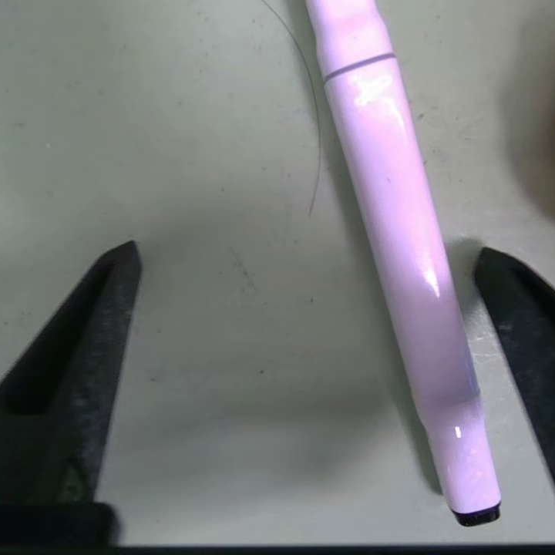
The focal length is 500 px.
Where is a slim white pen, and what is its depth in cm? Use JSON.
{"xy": [361, 74], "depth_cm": 10.7}
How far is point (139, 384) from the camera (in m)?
0.136
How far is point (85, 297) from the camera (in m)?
0.100
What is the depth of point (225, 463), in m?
0.139
